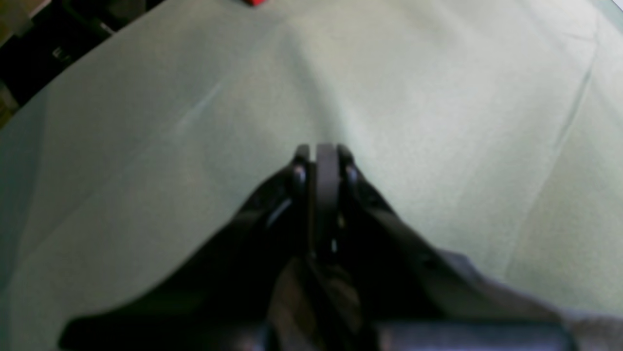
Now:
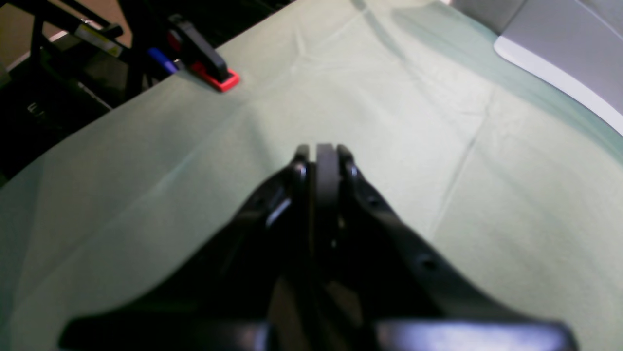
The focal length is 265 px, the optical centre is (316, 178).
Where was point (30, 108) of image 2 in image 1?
[55, 53]
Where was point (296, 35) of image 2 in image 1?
out of view
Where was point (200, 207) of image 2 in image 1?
[232, 151]
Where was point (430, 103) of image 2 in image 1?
[531, 21]
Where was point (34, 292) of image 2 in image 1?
[44, 246]
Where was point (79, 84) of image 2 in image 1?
[102, 24]
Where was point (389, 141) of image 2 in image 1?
[474, 71]
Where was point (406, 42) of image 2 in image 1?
out of view
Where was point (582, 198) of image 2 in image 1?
out of view
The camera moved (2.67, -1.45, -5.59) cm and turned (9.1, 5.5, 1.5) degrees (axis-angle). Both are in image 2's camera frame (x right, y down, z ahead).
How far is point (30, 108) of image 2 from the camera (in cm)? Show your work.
Match in image 1: (55, 53)
Lens distortion: too large to triangulate
Depth by eye ≈ 75.4 cm
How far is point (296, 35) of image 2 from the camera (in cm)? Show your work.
Match in image 1: out of view, so can't triangulate
Depth by eye ≈ 37.7 cm
